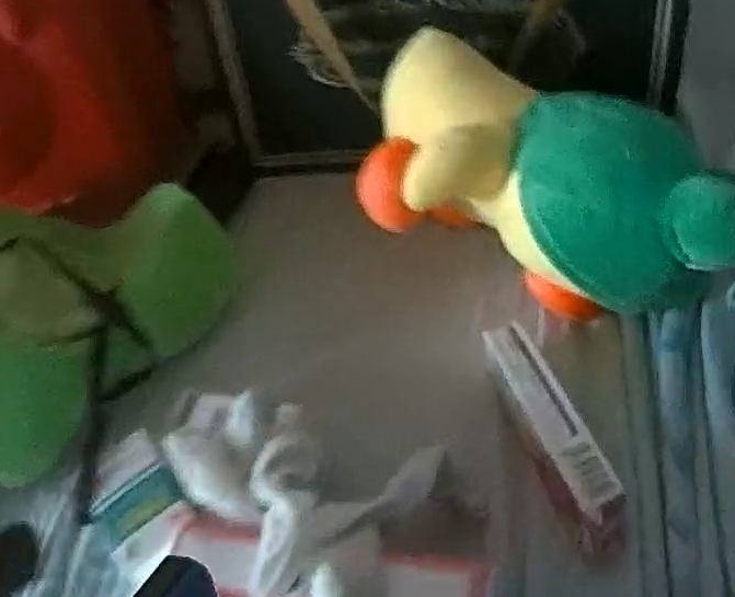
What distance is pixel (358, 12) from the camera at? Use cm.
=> 34.3 cm
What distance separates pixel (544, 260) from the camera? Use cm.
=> 26.9 cm
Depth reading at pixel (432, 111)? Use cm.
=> 29.6 cm
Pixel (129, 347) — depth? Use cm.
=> 30.0 cm
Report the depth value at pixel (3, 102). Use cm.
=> 33.4 cm
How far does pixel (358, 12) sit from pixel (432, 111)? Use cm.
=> 9.1 cm
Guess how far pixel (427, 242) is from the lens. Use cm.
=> 36.9 cm
